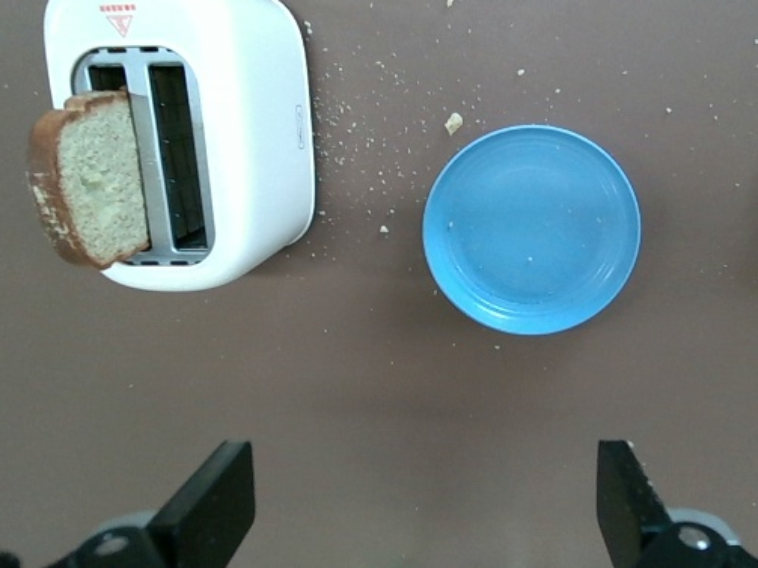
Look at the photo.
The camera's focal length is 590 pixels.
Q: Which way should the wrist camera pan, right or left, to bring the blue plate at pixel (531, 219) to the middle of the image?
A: Right
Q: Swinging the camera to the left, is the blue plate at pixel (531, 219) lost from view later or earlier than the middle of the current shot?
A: Earlier
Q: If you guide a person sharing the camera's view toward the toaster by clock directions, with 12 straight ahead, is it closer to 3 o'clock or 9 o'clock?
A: 9 o'clock
